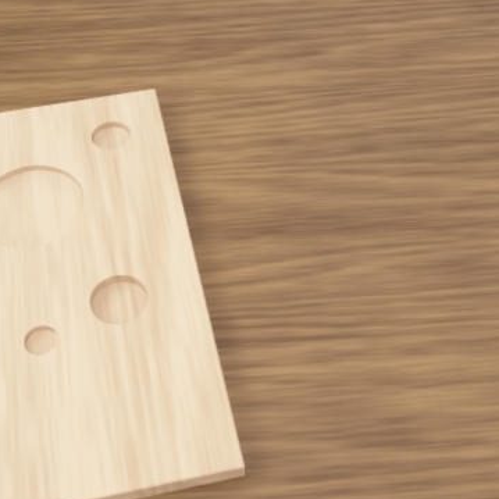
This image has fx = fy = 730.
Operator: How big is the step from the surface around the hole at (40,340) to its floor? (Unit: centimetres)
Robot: 0.3cm.
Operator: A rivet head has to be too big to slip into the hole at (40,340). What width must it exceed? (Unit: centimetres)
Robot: 1.2cm.
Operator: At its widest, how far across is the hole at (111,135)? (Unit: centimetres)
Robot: 1.8cm.
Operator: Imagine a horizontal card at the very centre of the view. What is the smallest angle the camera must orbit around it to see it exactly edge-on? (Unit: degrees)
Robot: 54 degrees.
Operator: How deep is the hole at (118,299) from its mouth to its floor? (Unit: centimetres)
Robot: 0.5cm.
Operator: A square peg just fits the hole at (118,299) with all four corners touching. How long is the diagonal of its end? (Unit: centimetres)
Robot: 2.2cm.
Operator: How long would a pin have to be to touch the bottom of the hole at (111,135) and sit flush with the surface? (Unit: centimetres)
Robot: 0.4cm.
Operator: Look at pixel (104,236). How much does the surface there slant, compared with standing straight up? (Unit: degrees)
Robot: 90 degrees.
